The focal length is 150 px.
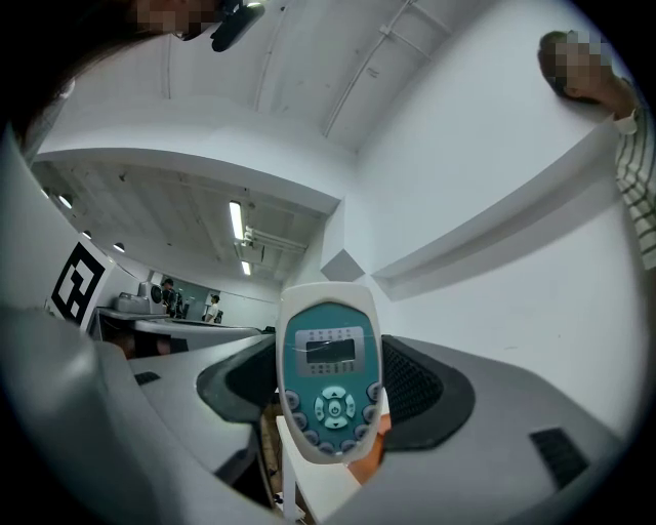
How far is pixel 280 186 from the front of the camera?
112.3cm

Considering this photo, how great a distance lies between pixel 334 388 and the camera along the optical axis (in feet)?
0.22

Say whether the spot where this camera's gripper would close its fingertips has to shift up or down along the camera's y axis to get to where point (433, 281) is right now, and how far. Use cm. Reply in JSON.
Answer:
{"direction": "down", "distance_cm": 4.7}

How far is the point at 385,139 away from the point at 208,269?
630.0 centimetres

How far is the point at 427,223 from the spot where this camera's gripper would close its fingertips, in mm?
692

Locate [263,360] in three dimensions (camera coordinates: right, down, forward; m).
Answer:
(-0.034, 0.050, 0.067)

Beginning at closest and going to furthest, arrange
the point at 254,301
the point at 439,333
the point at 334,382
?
the point at 334,382, the point at 439,333, the point at 254,301

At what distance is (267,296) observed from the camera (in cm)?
528.4

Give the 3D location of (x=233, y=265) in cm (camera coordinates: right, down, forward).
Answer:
(-362.3, 14.8, 521.2)

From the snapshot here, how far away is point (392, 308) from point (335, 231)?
0.66 metres

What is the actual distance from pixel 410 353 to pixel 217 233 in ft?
16.14

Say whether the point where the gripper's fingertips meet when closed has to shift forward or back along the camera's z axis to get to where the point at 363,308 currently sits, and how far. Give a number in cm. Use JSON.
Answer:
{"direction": "back", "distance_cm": 2.2}

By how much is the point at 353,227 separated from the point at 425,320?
71.3 centimetres

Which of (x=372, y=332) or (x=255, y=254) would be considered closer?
(x=372, y=332)

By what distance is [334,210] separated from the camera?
131.7 cm

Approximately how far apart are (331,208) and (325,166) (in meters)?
0.44

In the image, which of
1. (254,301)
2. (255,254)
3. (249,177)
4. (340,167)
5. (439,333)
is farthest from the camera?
(254,301)

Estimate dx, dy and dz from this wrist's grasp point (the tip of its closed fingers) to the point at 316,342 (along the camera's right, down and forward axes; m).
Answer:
(0.000, -0.010, -0.031)

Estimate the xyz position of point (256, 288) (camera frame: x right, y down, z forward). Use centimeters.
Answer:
(-269.1, 100.8, 529.2)

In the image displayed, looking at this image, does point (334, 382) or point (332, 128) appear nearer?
point (334, 382)

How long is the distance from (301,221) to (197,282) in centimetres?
469.0

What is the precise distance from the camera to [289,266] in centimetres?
453.4

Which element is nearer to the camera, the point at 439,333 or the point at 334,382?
the point at 334,382

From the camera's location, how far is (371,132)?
4.708 ft

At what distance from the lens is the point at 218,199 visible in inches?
105.78

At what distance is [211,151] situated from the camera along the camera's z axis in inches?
34.60

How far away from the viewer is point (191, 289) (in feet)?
15.06
